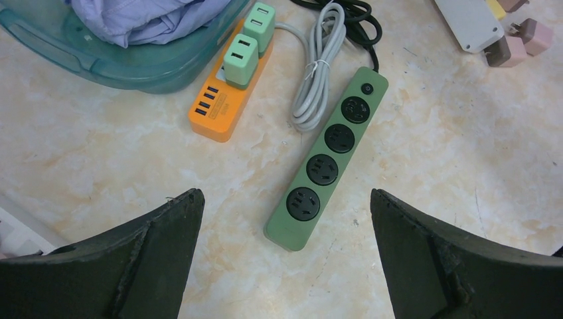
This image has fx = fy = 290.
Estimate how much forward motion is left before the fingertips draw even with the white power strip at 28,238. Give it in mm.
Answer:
30
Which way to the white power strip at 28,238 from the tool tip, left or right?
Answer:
left
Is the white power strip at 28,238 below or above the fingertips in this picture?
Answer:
below
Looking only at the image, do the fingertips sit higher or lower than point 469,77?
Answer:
lower
